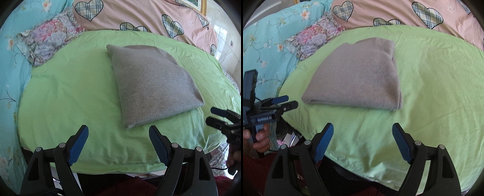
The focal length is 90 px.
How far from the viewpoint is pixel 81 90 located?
214 mm

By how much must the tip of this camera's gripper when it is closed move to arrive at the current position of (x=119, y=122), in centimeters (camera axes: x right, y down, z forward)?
(0.2, 0.4, 3.6)

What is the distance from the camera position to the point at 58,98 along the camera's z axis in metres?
0.196

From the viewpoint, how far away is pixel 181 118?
0.180 m

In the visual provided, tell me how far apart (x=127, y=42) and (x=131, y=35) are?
12.3cm

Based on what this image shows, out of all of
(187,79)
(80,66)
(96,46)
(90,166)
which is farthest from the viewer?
(96,46)

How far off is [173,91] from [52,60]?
1.562 feet

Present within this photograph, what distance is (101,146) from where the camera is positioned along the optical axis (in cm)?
14.6

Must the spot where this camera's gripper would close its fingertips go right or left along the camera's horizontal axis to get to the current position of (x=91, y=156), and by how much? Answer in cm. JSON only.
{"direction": "left", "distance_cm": 4.8}

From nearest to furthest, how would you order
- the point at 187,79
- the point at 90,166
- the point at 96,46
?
1. the point at 90,166
2. the point at 187,79
3. the point at 96,46

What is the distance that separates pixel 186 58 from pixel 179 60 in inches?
3.57

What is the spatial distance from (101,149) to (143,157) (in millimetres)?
77

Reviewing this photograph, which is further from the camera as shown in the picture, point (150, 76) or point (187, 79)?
point (187, 79)

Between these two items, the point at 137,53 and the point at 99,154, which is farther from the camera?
the point at 137,53

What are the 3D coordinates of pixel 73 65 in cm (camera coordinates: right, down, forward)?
(-16.0, -12.7, 28.5)

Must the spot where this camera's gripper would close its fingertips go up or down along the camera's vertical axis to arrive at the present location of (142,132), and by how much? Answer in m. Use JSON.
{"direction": "down", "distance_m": 0.022}

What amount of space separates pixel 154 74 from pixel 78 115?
0.178 meters

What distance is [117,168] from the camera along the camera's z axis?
142mm

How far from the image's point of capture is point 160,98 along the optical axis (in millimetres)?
161

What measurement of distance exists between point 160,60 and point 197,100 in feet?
0.504

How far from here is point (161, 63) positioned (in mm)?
206

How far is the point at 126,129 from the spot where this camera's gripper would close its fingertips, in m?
0.028

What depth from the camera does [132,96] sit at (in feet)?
0.531

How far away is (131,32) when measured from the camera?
484 millimetres

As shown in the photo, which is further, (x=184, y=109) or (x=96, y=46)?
(x=96, y=46)

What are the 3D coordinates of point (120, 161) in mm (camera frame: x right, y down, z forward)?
(3, 105, 141)

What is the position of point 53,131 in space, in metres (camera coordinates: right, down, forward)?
(-0.133, 0.061, 0.149)
